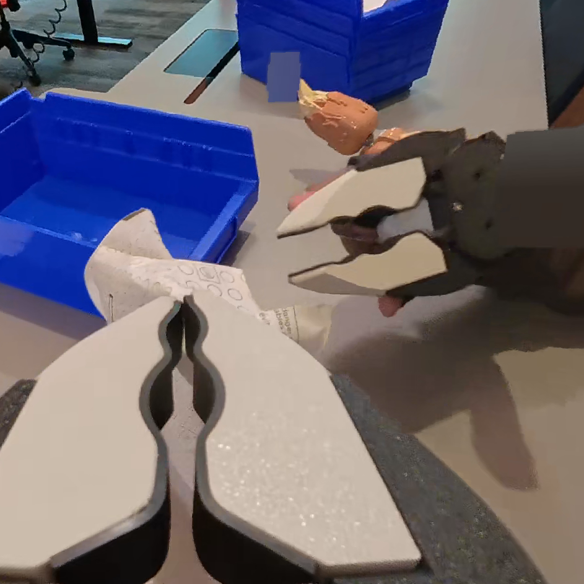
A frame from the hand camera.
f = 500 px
Q1. Estimate the camera's range to the spot at (540, 433). In m, please. Digits only.
A1. 0.407

Q2. Report the depth difference of the spot at (483, 383) with respect to the spot at (415, 244). In m, please. Digits only.
A2. 0.116

Q3. Looking from the camera, how much further away is the spot at (378, 169) than the spot at (334, 418)? In m, please. Digits only.
A3. 0.224

Q4. Give me the range from the camera to the spot at (192, 198). In m, please. Digits only.
A4. 0.558

Q5. Work out how far the spot at (379, 201) is from the camera's viewpoint. In m, please. Digits only.
A5. 0.311

